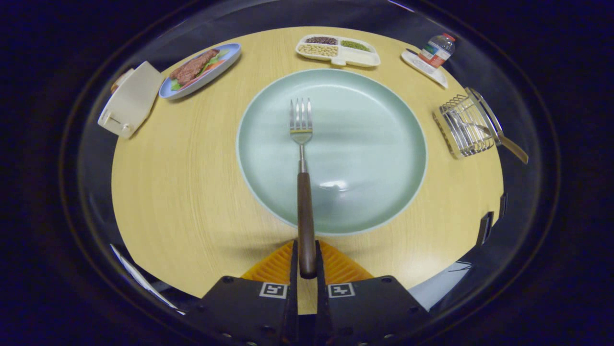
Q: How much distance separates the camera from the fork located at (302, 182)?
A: 13.7 cm
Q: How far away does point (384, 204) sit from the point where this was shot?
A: 14.8 cm
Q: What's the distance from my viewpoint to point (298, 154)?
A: 15.9 cm
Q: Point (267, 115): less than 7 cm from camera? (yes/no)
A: no
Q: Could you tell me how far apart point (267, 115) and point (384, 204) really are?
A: 17.1 cm
